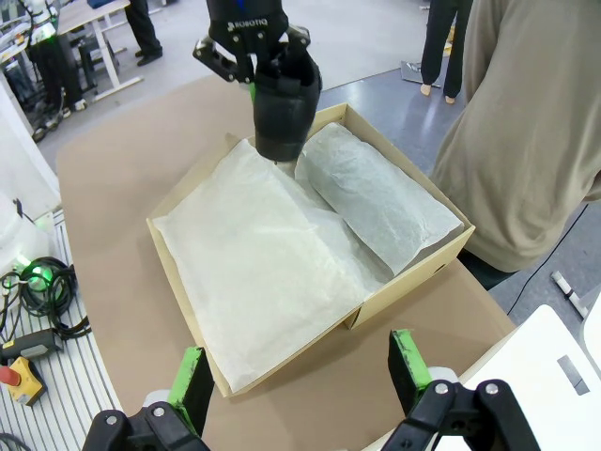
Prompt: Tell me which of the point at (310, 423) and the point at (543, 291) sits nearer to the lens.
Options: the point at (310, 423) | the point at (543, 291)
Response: the point at (310, 423)

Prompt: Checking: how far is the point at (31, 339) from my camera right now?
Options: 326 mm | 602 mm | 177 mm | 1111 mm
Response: 602 mm

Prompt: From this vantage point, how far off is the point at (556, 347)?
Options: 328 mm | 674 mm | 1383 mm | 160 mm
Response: 328 mm

